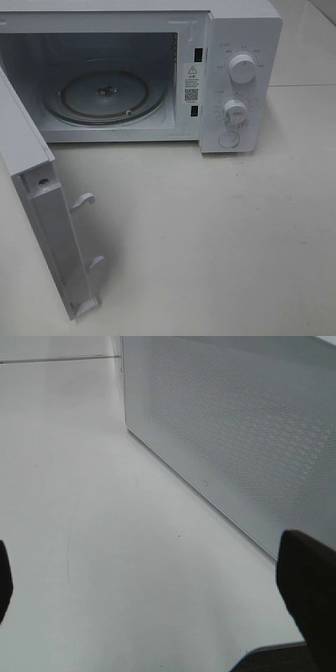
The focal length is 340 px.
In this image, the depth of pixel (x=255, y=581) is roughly 40cm.
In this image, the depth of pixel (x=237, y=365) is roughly 32cm.
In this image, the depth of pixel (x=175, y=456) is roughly 47cm.
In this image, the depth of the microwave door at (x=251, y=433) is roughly 34cm.
